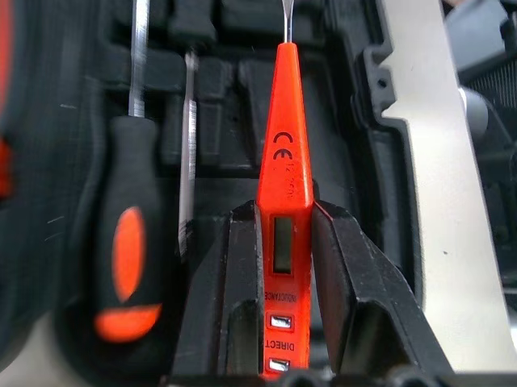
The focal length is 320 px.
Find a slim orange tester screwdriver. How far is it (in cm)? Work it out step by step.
Location: (284, 185)
Endpoints: (256, 209), (311, 210)
Apparent span = √((311 − 256)² + (210 − 209)²) = 55 px
True span ≈ 1.6 cm
Distance = focal length × true span ÷ apparent span = 320 × 1.6 ÷ 55 = 9.3 cm
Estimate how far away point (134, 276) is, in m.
0.110
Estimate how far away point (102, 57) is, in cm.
13.1
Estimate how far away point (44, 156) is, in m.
0.113
